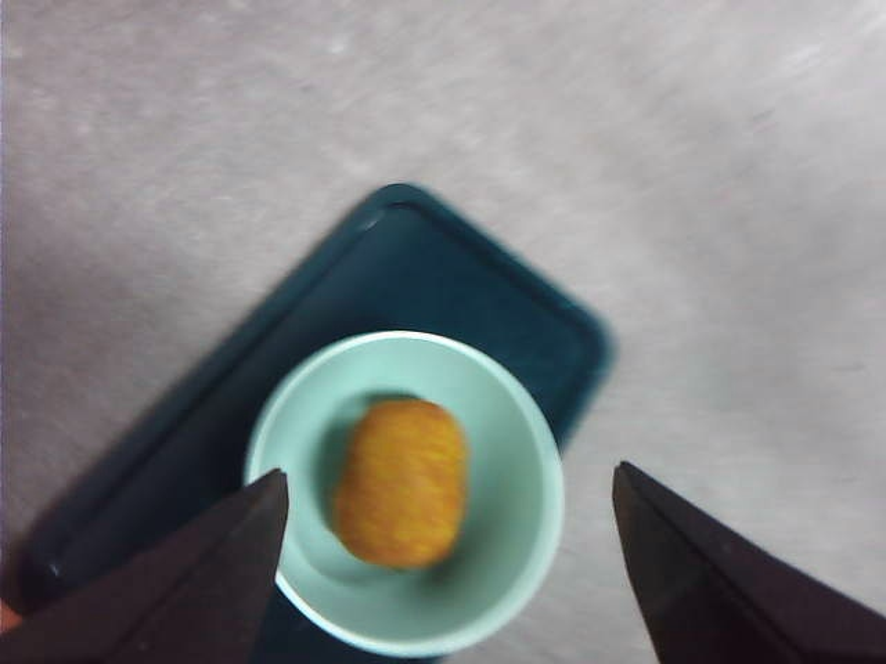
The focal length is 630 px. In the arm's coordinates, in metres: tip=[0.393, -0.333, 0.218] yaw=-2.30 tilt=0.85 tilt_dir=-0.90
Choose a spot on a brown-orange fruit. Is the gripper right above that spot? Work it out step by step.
Brown-orange fruit: pixel (400, 484)
Going straight down, the gripper lands at: (384, 579)
Gap right in the picture ~ 0.003 m
Gap up in the picture ~ 0.033 m
Picture right, in the arm's axes = (cos(yaw), sin(yaw)) = (cos(-2.30), sin(-2.30)) = (-0.666, -0.746)
Picture up, in the arm's axes = (-sin(yaw), cos(yaw)) = (0.746, -0.666)
Move = gap right * picture right + gap up * picture up = 0.003 * (-0.666, -0.746) + 0.033 * (0.746, -0.666) = (0.023, -0.024) m
Goal = tip + move = (0.393, -0.333) + (0.023, -0.024) = (0.416, -0.357) m
Distance to move = sqrt(0.023**2 + (-0.024)**2) = 0.033 m
Lined up (within 0.02 m)? 0.033 >= 0.02, so no
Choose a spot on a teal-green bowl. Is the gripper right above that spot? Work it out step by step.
Teal-green bowl: pixel (514, 555)
Going straight down, the gripper lands at: (384, 579)
Gap right in the picture ~ 0.051 m
Gap up in the picture ~ 0.006 m
Picture right, in the arm's axes = (cos(yaw), sin(yaw)) = (cos(-2.30), sin(-2.30)) = (-0.666, -0.746)
Picture up, in the arm's axes = (-sin(yaw), cos(yaw)) = (0.746, -0.666)
Move = gap right * picture right + gap up * picture up = 0.051 * (-0.666, -0.746) + 0.006 * (0.746, -0.666) = (-0.029, -0.042) m
Goal = tip + move = (0.393, -0.333) + (-0.029, -0.042) = (0.364, -0.375) m
Distance to move = sqrt((-0.029)**2 + (-0.042)**2) = 0.051 m
Lined up (within 0.02 m)? 0.051 >= 0.02, so no
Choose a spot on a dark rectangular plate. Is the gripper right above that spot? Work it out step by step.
Dark rectangular plate: pixel (400, 263)
Going straight down, the gripper lands at: (384, 579)
Gap right in the picture ~ 0.001 m
Gap up in the picture ~ 0.161 m
Picture right, in the arm's axes = (cos(yaw), sin(yaw)) = (cos(-2.30), sin(-2.30)) = (-0.666, -0.746)
Picture up, in the arm's axes = (-sin(yaw), cos(yaw)) = (0.746, -0.666)
Move = gap right * picture right + gap up * picture up = 0.001 * (-0.666, -0.746) + 0.161 * (0.746, -0.666) = (0.119, -0.108) m
Goal = tip + move = (0.393, -0.333) + (0.119, -0.108) = (0.512, -0.441) m
Distance to move = sqrt(0.119**2 + (-0.108)**2) = 0.161 m
Lined up (within 0.02 m)? 0.161 >= 0.02, so no
